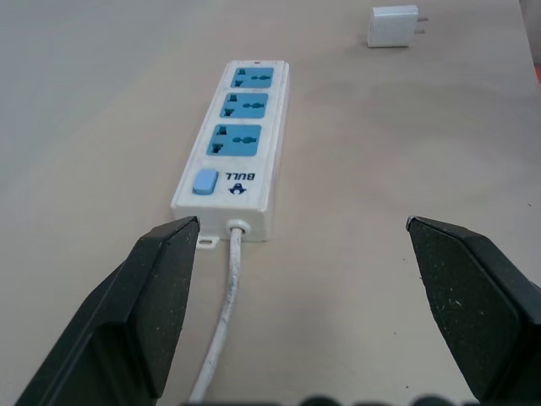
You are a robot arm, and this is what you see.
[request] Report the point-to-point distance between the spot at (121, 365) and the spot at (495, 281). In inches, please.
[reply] ~3 in
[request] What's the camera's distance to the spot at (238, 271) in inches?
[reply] Roughly 7 in.
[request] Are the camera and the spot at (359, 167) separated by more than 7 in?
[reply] Yes
